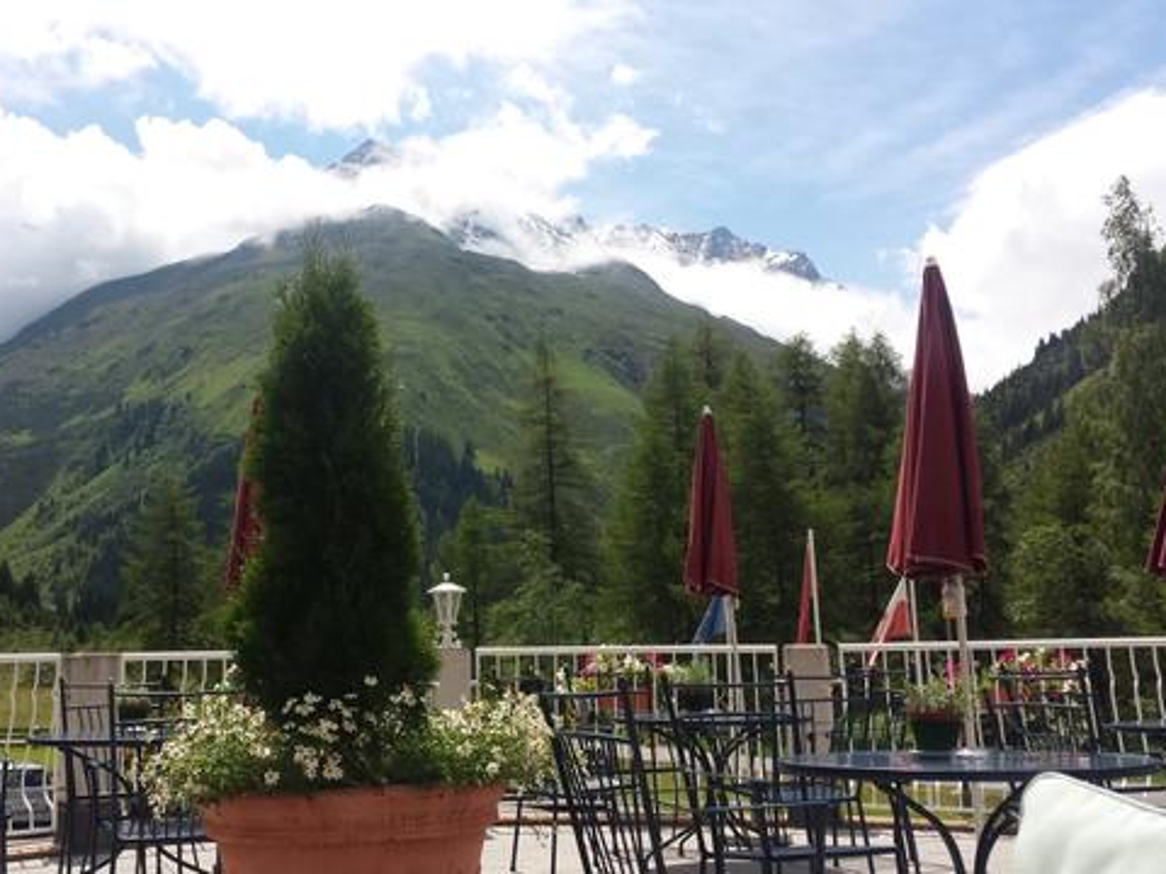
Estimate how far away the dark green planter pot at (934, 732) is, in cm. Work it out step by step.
Edges: (910, 729), (960, 729)
True size ≈ 19.3 cm
Size in pixels = 960 - 910 = 50 px
Focal length ≈ 1350 px
Distance = focal length × true size / size in pixels = 1350 × 19.3 / 50 = 521.1 cm
